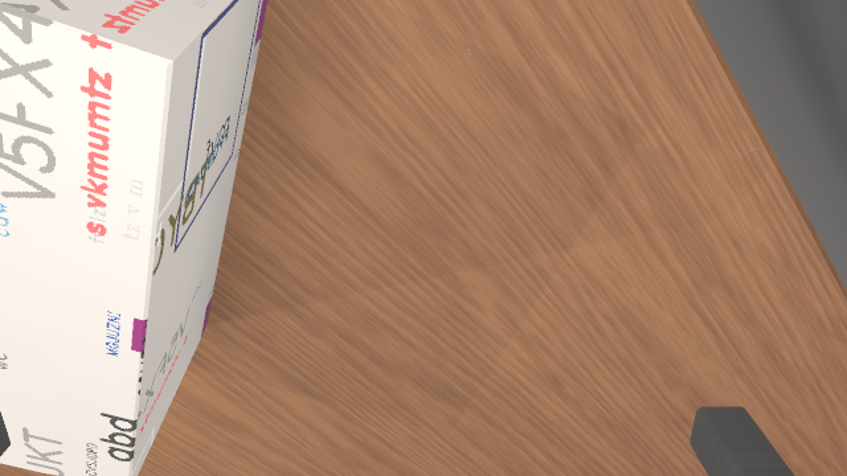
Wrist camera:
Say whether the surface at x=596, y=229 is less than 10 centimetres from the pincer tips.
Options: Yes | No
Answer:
No
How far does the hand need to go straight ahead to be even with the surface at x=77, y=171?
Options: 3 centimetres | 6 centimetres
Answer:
6 centimetres
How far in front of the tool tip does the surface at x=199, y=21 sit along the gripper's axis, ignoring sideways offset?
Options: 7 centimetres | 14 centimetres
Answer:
7 centimetres
